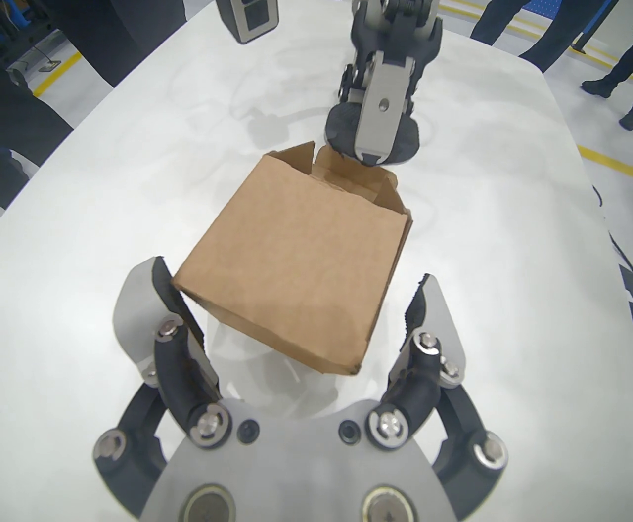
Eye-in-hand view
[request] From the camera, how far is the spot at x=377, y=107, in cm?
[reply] 11.9 centimeters
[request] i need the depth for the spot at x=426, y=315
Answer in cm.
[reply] 9.6 centimeters
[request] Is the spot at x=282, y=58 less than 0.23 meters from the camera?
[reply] no
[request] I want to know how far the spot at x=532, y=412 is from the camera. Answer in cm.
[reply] 15.3 centimeters
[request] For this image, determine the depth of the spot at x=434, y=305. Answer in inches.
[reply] 4.0 inches
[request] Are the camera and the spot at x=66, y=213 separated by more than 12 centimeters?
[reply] yes
